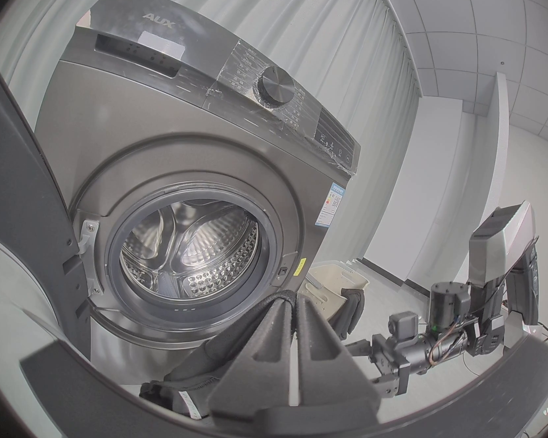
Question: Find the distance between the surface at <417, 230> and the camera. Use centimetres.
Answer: 178.4 centimetres

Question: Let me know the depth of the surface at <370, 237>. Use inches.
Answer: 85.6 inches

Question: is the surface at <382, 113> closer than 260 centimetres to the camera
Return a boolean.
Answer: True

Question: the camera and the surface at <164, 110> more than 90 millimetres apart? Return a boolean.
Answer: True

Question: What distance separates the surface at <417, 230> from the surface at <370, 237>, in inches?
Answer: 25.9 inches

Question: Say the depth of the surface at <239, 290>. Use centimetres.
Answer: 41.8 centimetres

